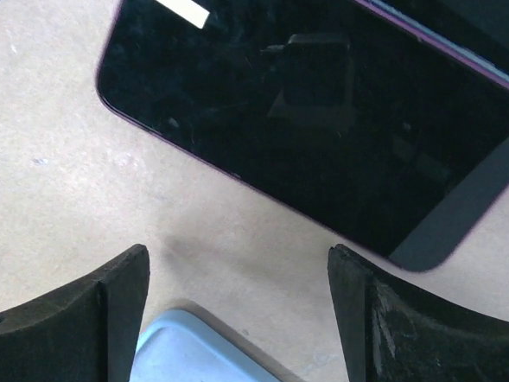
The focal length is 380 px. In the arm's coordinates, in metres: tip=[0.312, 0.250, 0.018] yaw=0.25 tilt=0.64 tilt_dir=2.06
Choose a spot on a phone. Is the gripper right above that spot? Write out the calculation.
Phone: pixel (323, 103)
Where the gripper would land: (242, 244)
Offset right in the picture ≈ 0.030 m
Offset up in the picture ≈ 0.056 m
Picture right, in the arm's axes = (cos(yaw), sin(yaw)) = (cos(0.25), sin(0.25)) = (0.969, 0.247)
Picture up, in the arm's axes = (-sin(yaw), cos(yaw)) = (-0.247, 0.969)
Move = offset right * picture right + offset up * picture up = 0.030 * (0.969, 0.247) + 0.056 * (-0.247, 0.969) = (0.015, 0.062) m
Target = tip + move = (0.312, 0.250) + (0.015, 0.062) = (0.327, 0.312) m
Length of the move = sqrt(0.015^2 + 0.062^2) = 0.064 m
Lined up (within 0.02 m)? 0.064 >= 0.02, so no
